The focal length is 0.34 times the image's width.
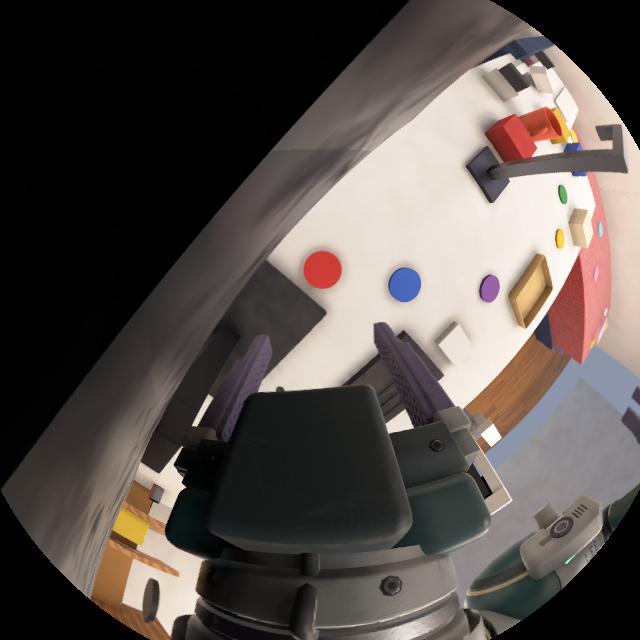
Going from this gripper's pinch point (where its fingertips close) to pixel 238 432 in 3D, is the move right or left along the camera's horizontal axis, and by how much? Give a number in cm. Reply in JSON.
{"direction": "left", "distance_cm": 1.7}

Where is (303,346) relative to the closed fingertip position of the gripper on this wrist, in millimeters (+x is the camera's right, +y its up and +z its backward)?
(-31, -33, -219)

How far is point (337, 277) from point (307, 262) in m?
0.052

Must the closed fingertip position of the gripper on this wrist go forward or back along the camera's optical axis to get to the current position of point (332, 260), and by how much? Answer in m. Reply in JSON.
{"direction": "forward", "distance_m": 0.158}

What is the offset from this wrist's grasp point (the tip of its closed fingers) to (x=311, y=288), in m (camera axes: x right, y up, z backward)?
(-0.015, 0.065, -0.181)

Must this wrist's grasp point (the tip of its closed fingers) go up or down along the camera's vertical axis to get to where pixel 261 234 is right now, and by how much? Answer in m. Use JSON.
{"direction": "up", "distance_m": 0.031}

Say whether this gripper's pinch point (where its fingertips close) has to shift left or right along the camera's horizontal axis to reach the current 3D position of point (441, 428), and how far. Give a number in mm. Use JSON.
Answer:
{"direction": "right", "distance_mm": 36}

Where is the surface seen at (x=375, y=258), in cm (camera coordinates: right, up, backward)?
(9.0, 9.9, -33.5)

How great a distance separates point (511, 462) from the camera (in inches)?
90.26

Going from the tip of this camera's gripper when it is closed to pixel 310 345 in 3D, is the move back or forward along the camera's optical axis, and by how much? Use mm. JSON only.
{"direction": "forward", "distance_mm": 219}

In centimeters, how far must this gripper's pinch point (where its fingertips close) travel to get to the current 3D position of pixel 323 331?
21.0

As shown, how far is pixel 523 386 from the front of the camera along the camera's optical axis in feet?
5.249

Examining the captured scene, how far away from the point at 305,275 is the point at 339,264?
5.5 centimetres

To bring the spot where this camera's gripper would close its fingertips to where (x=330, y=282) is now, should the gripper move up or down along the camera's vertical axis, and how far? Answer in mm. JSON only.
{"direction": "up", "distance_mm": 73}

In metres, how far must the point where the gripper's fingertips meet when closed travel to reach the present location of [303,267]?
0.196

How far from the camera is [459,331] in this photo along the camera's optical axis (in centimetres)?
37.4

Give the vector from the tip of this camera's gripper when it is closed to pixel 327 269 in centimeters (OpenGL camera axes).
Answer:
(1.0, 9.2, -16.3)

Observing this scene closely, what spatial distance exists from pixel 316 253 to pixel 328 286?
2.18 inches

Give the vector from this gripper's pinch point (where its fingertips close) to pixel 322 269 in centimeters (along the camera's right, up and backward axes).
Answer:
(0.3, 9.2, -16.3)

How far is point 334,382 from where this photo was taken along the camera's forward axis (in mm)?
421
